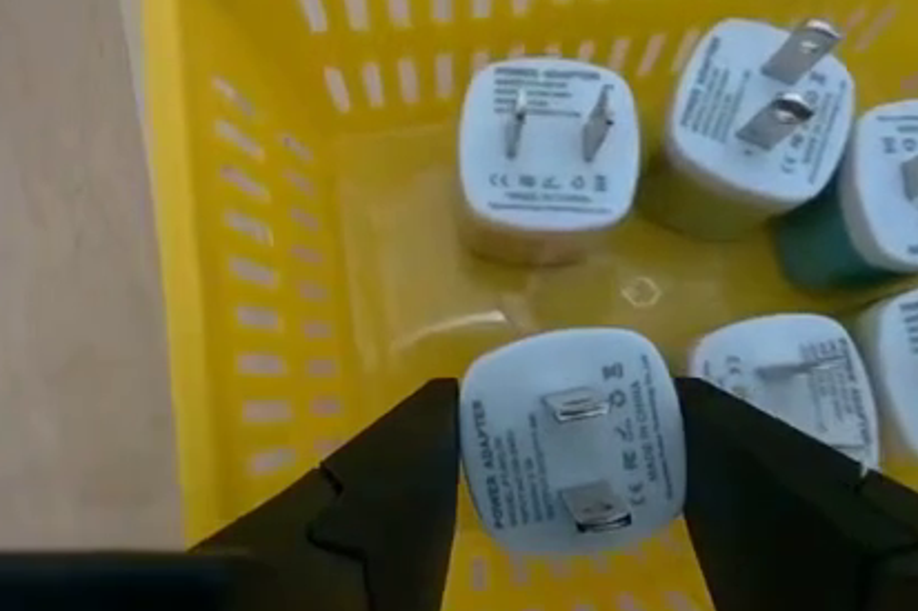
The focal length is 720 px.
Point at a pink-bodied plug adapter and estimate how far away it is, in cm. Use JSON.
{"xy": [563, 434], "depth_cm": 9.6}
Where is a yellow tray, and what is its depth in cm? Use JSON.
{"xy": [238, 214], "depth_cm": 10.8}
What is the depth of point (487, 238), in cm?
12.7
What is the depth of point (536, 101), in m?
0.117
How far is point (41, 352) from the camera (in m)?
0.142
